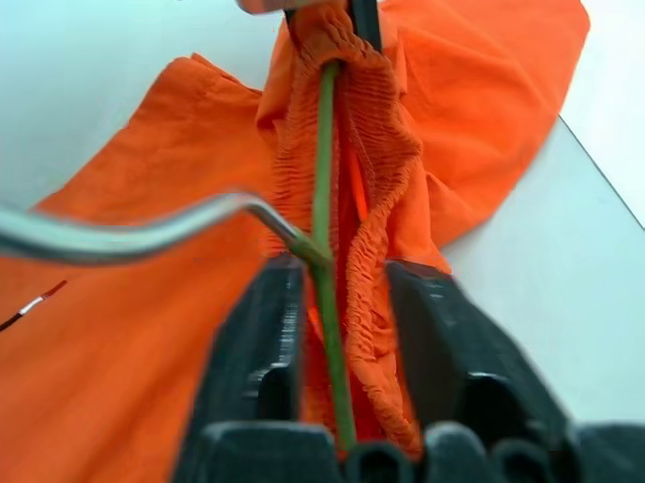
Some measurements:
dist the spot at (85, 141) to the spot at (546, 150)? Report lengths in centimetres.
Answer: The estimated distance from the spot at (546, 150) to the spot at (85, 141) is 29.8 cm.
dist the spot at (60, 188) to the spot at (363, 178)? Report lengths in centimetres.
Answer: The estimated distance from the spot at (363, 178) to the spot at (60, 188) is 18.8 cm.
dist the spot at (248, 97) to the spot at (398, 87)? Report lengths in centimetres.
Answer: The estimated distance from the spot at (398, 87) to the spot at (248, 97) is 12.3 cm.
